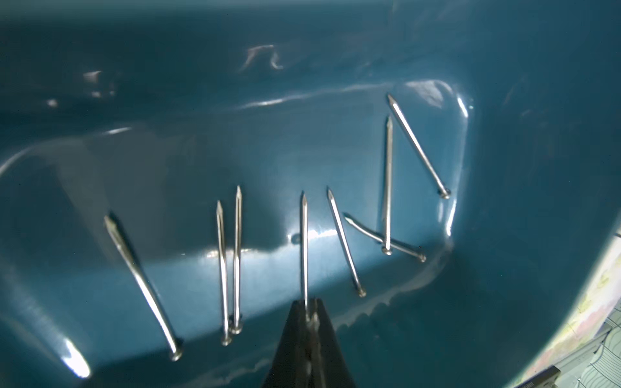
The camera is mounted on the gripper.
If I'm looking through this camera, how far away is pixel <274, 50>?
7.9 centimeters.
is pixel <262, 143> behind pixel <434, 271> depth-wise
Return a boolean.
False
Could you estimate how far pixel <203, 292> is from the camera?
10.3 centimeters.
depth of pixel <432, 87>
10.7 centimeters.
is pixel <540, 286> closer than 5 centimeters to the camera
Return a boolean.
False
